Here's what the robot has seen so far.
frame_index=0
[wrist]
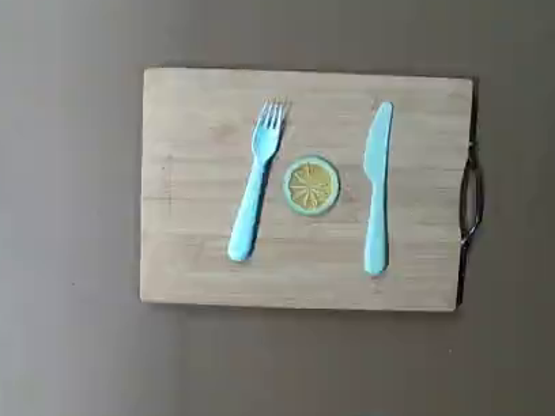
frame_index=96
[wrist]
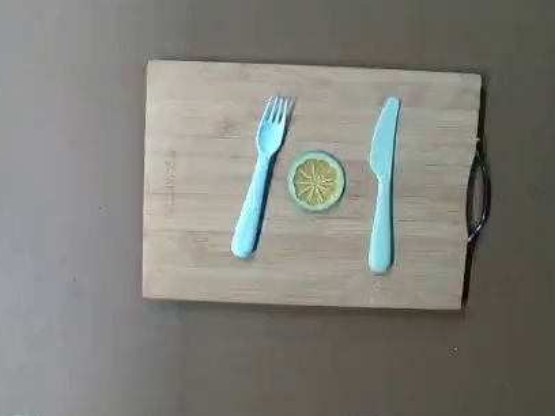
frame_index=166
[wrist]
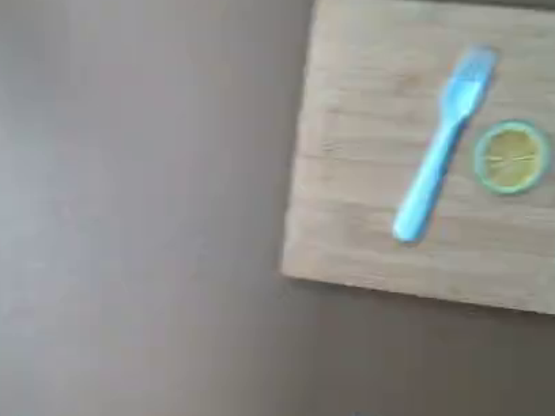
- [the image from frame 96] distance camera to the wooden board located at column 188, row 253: 21 inches
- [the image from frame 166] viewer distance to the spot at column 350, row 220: 19 inches
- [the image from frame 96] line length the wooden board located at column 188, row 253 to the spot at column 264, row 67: 8 inches
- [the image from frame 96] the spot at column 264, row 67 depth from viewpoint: 21 inches
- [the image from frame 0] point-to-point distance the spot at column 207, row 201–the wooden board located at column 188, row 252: 2 inches
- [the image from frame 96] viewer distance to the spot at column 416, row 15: 22 inches
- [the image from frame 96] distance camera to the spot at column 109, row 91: 21 inches
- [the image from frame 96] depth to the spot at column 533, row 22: 22 inches
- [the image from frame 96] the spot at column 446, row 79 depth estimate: 22 inches
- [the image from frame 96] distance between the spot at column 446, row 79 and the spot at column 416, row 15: 3 inches
